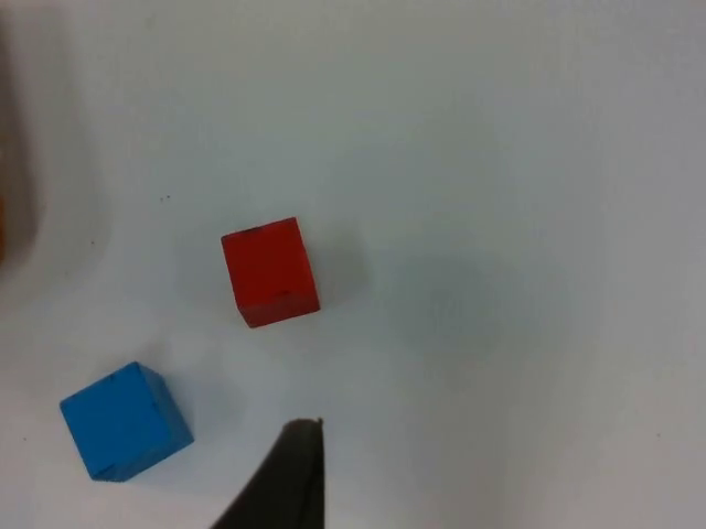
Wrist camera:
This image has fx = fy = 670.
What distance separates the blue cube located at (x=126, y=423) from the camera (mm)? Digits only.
380
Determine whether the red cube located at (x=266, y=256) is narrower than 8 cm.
yes
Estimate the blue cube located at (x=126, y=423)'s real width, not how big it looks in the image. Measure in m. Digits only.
0.06
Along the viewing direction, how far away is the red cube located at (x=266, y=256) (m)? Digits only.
0.41
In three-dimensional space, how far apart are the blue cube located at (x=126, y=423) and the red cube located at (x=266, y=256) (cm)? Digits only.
13
